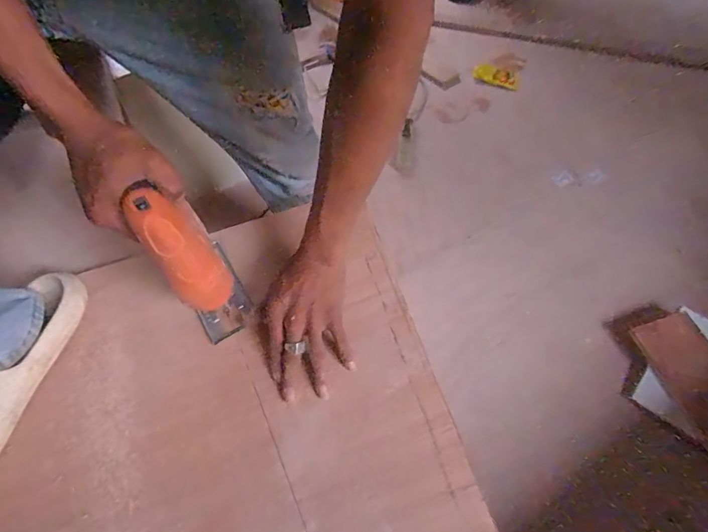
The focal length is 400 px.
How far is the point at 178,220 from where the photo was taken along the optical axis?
0.361 metres

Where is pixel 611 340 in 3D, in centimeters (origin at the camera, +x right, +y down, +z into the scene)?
(58.8, 16.9, 90.1)

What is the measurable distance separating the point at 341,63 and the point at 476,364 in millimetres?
950

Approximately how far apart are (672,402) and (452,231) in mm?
654

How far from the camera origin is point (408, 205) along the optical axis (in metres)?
1.217

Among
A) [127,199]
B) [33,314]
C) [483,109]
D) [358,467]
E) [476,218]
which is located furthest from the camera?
[483,109]

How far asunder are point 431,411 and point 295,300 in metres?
0.188

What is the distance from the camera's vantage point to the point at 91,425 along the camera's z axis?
432 millimetres

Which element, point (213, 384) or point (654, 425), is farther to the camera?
point (654, 425)

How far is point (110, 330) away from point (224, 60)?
0.353 meters

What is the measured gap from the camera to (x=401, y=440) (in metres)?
0.414

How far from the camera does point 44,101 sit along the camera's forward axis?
31.5cm

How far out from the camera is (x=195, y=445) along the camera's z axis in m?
0.420

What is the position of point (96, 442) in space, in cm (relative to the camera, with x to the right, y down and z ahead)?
(-27.5, 18.9, 42.2)

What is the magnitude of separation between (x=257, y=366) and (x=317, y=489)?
0.475 feet

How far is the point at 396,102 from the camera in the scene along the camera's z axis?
11.89 inches

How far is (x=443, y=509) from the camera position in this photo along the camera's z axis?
0.376 metres

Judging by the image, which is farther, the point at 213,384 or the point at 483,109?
the point at 483,109

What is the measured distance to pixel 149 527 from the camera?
0.384 m

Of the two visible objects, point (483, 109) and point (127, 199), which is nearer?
point (127, 199)

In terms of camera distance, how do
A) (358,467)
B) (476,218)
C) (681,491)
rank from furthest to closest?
(476,218)
(681,491)
(358,467)

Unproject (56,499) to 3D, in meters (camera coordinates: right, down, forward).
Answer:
(-0.300, 0.235, 0.400)

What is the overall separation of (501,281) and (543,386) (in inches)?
11.92
